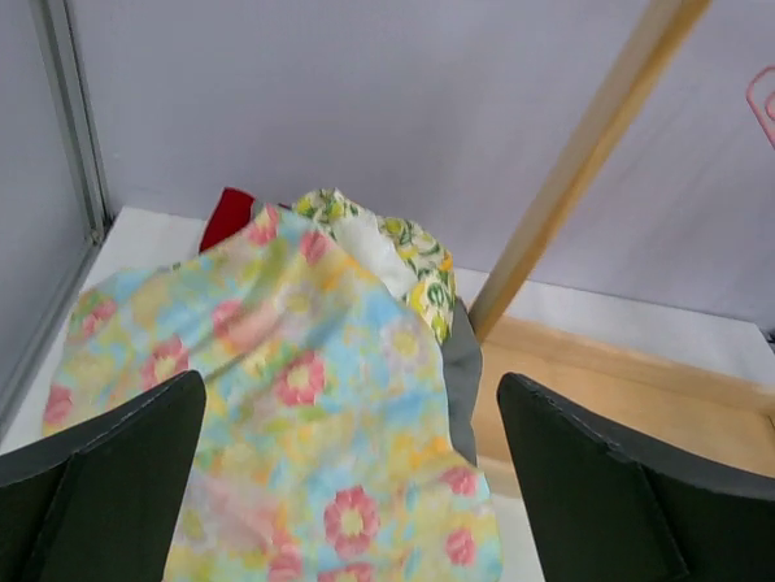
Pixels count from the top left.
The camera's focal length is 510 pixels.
need to line the fingers up with the grey cloth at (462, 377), which way, left or right? right
What's the along-axis gap between the gripper tips and the grey cloth? 17.8 centimeters
